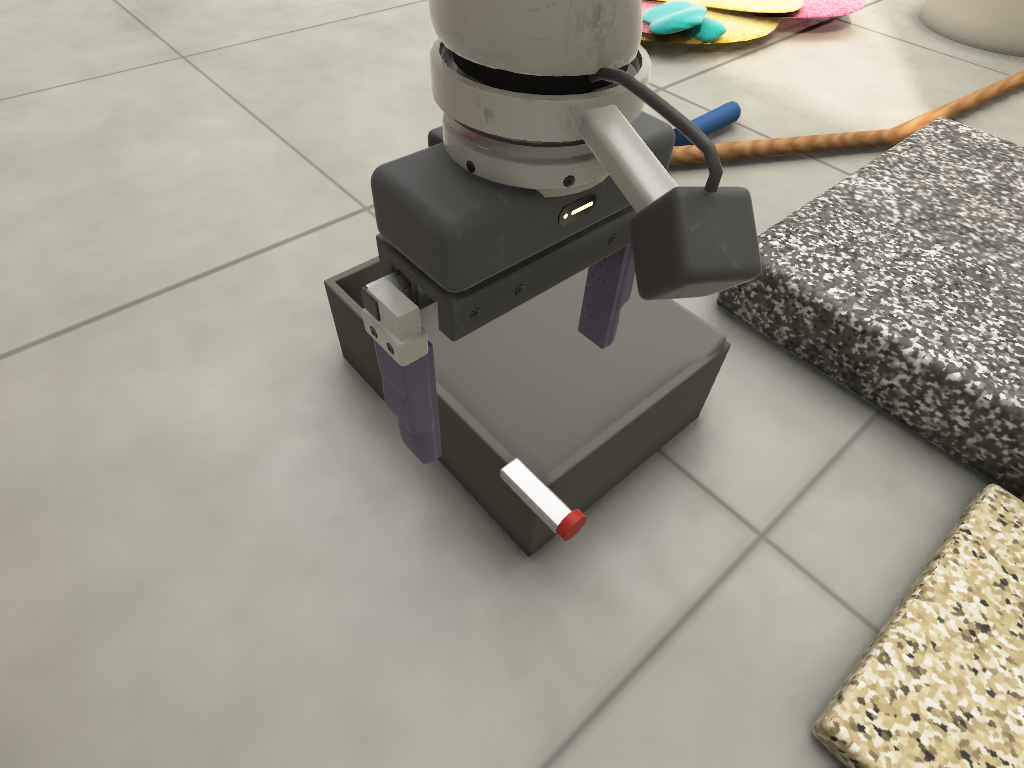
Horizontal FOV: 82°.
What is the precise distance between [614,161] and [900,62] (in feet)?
4.460

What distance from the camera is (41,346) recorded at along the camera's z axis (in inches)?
23.36

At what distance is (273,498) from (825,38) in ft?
4.542

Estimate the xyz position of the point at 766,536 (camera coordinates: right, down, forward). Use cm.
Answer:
(20.9, 12.5, 48.7)

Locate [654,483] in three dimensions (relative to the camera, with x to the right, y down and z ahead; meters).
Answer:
(0.124, 0.087, 0.516)

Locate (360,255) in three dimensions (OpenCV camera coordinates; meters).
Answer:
(-0.181, -0.153, 0.706)

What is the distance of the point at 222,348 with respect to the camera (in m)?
0.601

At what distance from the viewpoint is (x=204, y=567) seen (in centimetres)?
45.3

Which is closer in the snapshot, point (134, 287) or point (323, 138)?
point (134, 287)

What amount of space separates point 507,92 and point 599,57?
26 mm

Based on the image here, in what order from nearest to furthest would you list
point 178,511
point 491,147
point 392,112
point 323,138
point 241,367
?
point 491,147
point 178,511
point 241,367
point 323,138
point 392,112

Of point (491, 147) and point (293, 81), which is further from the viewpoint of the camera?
point (293, 81)

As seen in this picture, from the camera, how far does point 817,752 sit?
388 mm

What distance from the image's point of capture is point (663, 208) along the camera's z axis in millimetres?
145

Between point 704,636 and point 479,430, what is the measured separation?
0.224 m

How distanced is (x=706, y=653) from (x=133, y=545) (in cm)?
44.2

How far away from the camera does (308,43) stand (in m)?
1.111

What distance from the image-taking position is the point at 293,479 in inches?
19.90

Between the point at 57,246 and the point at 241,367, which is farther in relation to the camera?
the point at 57,246

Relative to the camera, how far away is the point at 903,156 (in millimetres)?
748

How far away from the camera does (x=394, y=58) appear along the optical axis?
108.1 cm

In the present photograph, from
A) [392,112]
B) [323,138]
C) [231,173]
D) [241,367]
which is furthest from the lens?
[392,112]

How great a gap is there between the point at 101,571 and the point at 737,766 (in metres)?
0.472
